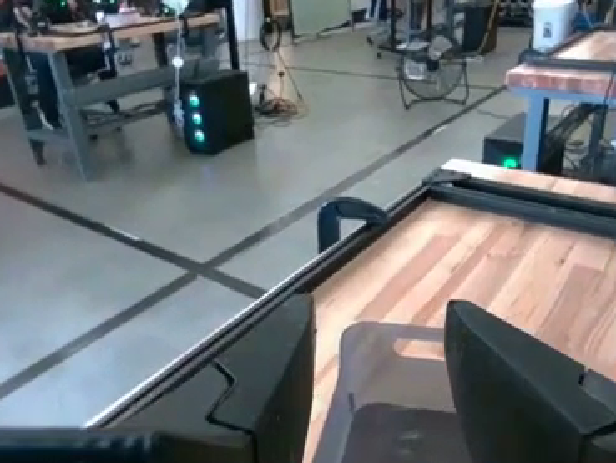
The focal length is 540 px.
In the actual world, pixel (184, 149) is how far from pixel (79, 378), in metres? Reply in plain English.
Around 2.30 m, point to point.

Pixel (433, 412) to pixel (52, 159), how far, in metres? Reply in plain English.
Looks like 3.87 m.

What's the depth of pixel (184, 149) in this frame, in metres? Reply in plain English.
The depth is 3.83 m.

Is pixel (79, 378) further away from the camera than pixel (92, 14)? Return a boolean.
false

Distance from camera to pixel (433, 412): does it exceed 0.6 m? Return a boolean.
false

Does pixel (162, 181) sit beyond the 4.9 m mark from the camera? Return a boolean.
false

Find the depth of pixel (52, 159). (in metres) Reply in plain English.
3.79 m or so.

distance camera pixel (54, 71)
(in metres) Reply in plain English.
I'd say 3.14 m.

